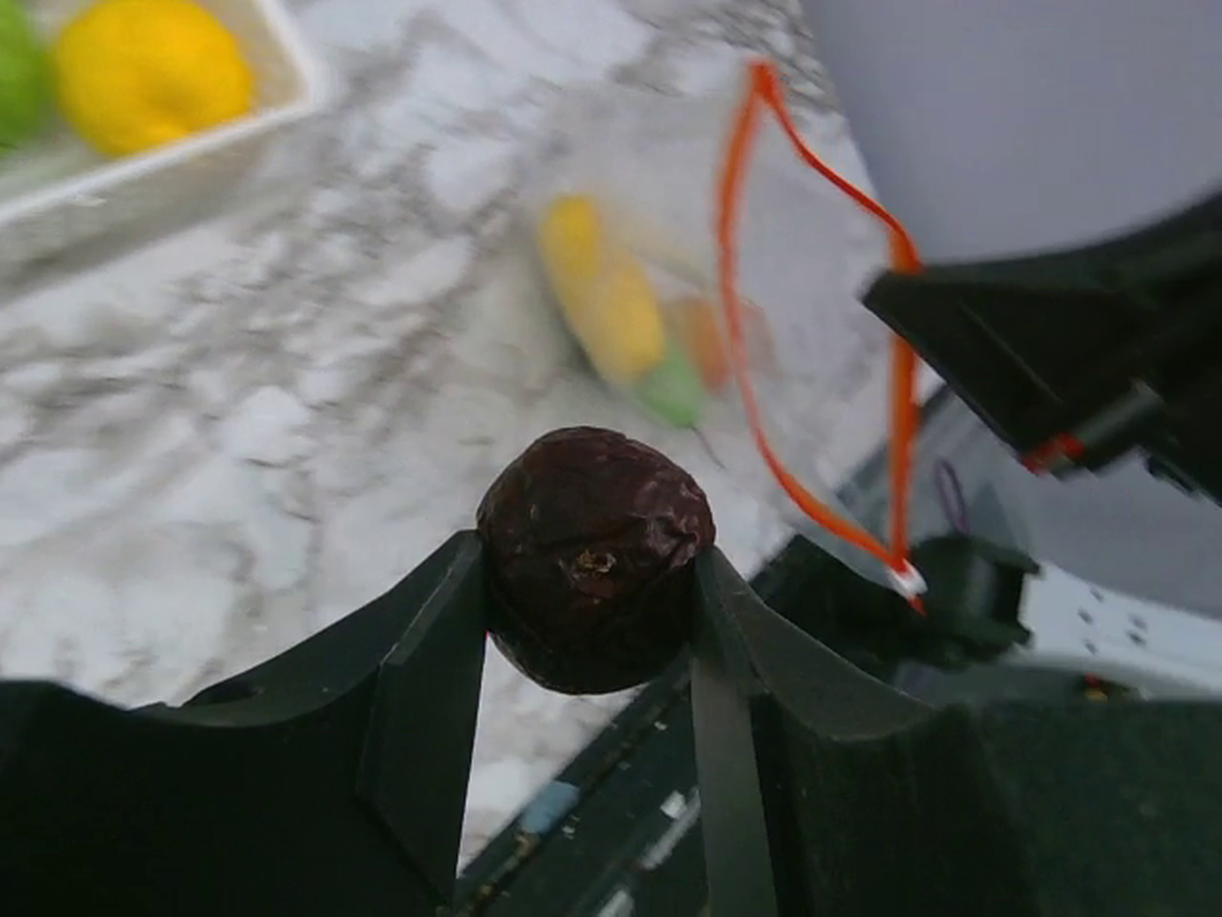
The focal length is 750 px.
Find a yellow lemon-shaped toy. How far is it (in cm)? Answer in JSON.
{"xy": [149, 71], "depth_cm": 29.1}
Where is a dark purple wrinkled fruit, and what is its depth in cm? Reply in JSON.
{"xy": [596, 526], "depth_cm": 12.7}
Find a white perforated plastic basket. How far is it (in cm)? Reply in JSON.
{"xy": [65, 199], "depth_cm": 26.8}
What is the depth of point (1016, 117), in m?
0.62
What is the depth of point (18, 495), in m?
0.31
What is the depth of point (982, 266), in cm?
27.4
